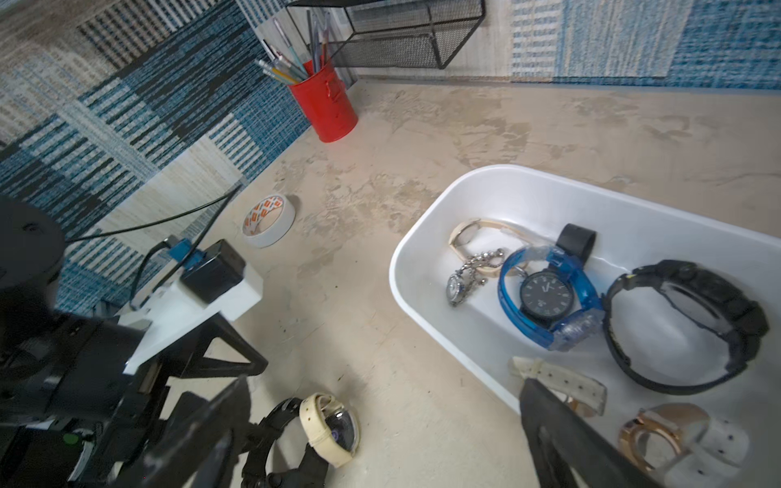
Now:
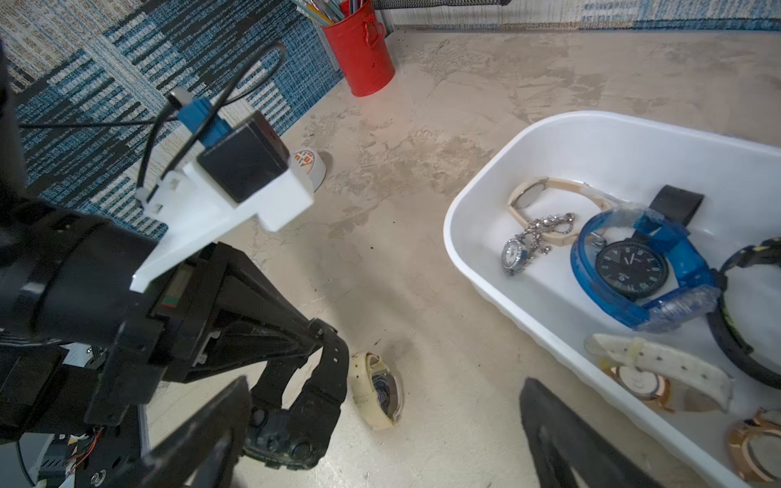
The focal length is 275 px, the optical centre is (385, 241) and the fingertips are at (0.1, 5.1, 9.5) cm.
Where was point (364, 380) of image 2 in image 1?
[315, 421]
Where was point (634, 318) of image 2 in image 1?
[544, 340]
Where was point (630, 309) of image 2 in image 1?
[540, 332]
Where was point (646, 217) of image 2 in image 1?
[552, 252]
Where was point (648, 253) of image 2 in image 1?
[559, 281]
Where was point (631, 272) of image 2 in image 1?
[547, 299]
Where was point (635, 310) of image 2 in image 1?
[543, 333]
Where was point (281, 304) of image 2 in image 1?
[249, 355]
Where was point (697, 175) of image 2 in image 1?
[590, 216]
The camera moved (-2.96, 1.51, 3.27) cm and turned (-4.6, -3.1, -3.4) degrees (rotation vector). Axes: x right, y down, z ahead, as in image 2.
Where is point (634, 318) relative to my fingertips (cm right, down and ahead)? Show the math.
Same point in image 1: (544, 340)
Lens distortion: small
Corrected for the turn = (544, 340) rotated by (4.6, 3.1, 3.4) degrees = (554, 328)
Parallax in x = 554 − 634 = -80 px
Pixels from centre = 554 − 385 = 169 px
Depth = (focal length × move right − pixels from centre × move ahead) / parallax = (275 × (-2.96) − 169 × 3.27) / (-80) = (-814 − 552.63) / (-80) = -1366.63 / (-80) = 17.1 cm
Right of the camera ≈ 15.6 cm
Down from the camera ≈ 4.5 cm
From the fingertips = (right, down, depth) − fingertips = (15.6, 4.5, 17.1) − (0.1, 5.1, 9.5) = (15.5, -0.6, 7.6) cm
Between the fingers? no
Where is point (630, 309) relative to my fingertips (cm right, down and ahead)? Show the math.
Same point in image 1: (540, 332)
Lens distortion: small
Corrected for the turn = (540, 332) rotated by (4.6, 3.1, 3.4) degrees = (551, 320)
Parallax in x = 551 − 630 = -79 px
Pixels from centre = 551 − 385 = 166 px
Depth = (focal length × move right − pixels from centre × move ahead) / parallax = (275 × (-2.96) − 166 × 3.27) / (-79) = (-814 − 542.82) / (-79) = -1356.82 / (-79) = 17.2 cm
Right of the camera ≈ 15.4 cm
Down from the camera ≈ 4.0 cm
From the fingertips = (right, down, depth) − fingertips = (15.4, 4.0, 17.2) − (0.1, 5.1, 9.5) = (15.3, -1.1, 7.7) cm
Between the fingers? no
